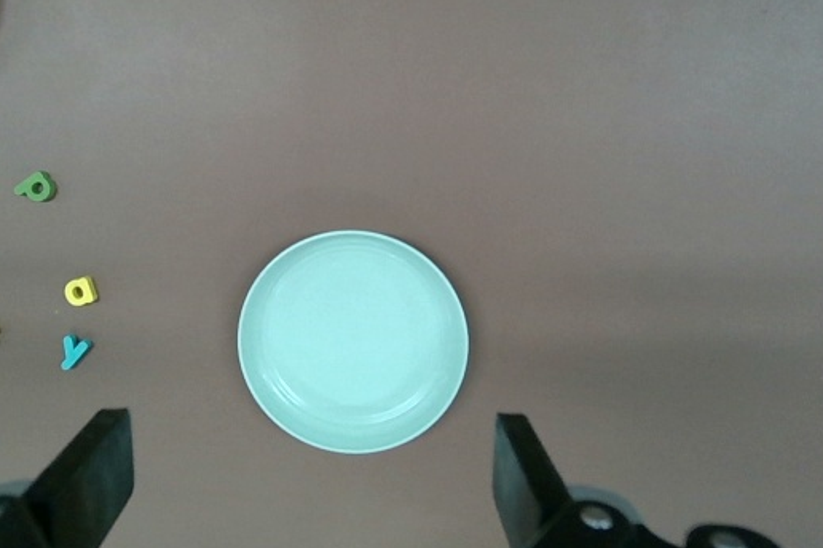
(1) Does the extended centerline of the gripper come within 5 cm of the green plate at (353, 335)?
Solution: Nope
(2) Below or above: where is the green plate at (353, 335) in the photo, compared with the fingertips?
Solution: The green plate at (353, 335) appears above the fingertips in the photo.
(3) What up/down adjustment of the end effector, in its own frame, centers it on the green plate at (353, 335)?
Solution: The gripper should go 10.2 cm down.
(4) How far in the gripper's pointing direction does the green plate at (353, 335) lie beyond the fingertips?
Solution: It's 37.6 cm.
